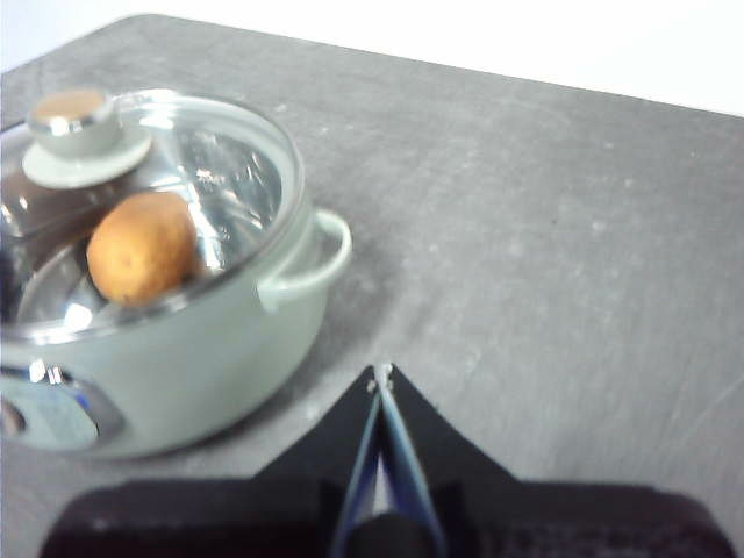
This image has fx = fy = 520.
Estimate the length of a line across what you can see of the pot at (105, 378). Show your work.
True size ≈ 24.9 cm
Opposite edges: (175, 92), (175, 445)
Apparent size = 445 - 92 = 353 px
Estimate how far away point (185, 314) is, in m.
0.262
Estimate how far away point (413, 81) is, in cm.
71.1
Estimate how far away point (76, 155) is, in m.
0.288
